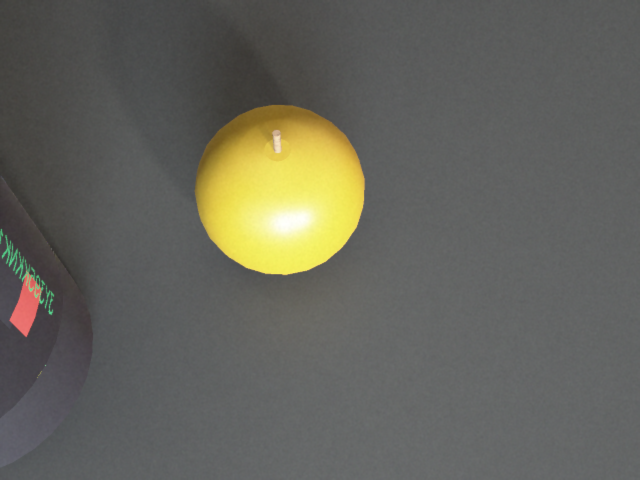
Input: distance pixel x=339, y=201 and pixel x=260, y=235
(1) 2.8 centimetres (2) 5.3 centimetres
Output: 1
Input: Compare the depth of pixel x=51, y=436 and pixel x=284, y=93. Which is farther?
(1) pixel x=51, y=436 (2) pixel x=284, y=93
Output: 2
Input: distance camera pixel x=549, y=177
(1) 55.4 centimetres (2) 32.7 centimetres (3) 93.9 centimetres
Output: 2
